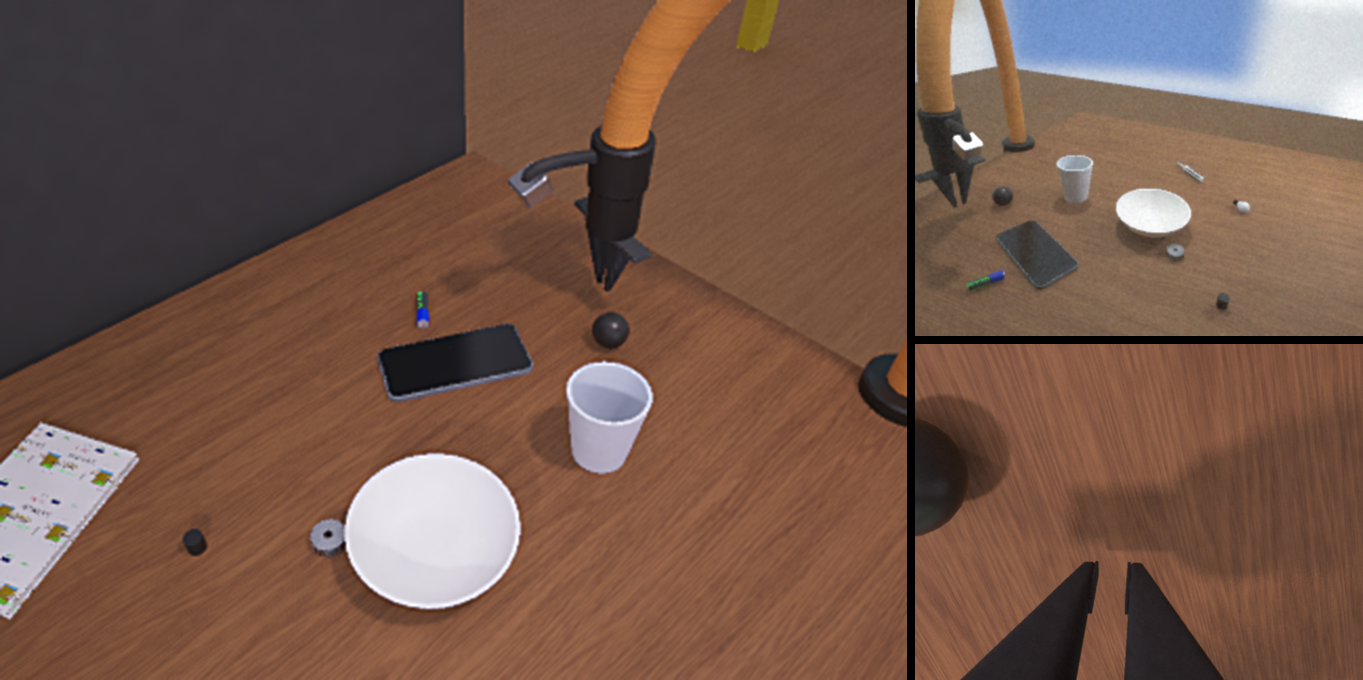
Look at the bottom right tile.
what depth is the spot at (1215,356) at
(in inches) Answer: I'd say 6.3 inches.
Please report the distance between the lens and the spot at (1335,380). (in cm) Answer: It's 16.4 centimetres away.
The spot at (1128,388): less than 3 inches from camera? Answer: No.
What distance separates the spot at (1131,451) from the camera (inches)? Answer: The camera is 6.9 inches from the spot at (1131,451).
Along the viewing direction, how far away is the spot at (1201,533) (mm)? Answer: Roughly 190 millimetres.
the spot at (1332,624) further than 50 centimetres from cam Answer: No.
